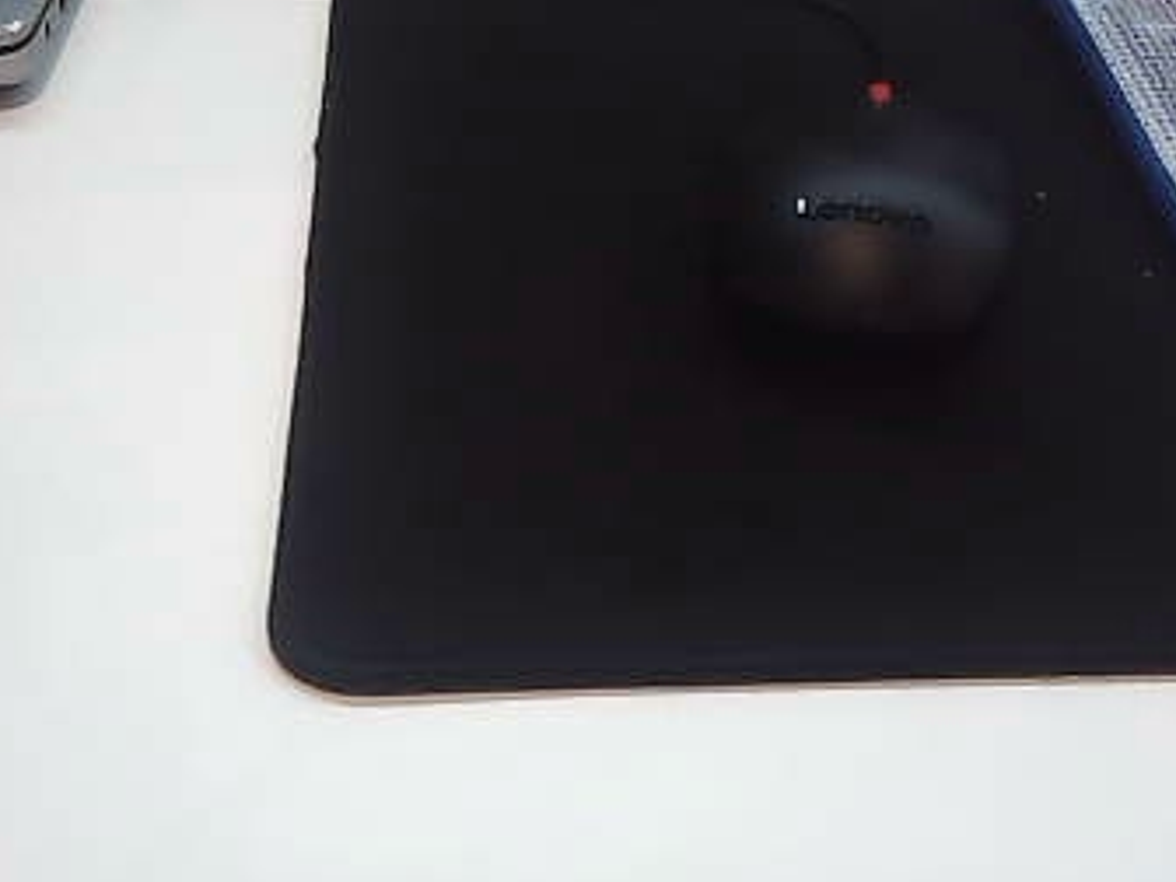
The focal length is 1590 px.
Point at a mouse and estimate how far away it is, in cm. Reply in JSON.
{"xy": [862, 229], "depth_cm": 32.1}
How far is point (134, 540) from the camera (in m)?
0.29
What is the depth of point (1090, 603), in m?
0.28
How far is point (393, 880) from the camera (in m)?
0.23
